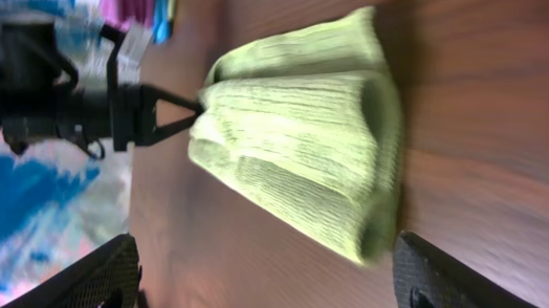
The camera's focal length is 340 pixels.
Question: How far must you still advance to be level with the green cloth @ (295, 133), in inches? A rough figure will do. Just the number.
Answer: 4

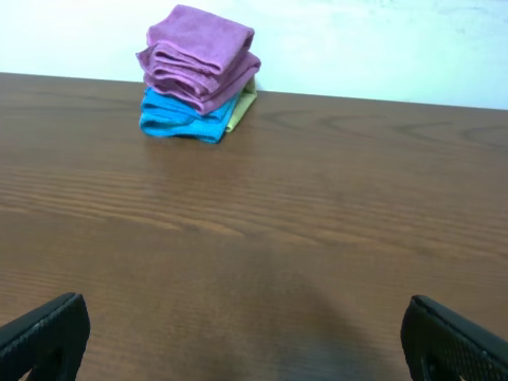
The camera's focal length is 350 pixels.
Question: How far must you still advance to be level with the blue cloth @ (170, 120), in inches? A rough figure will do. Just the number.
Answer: 15

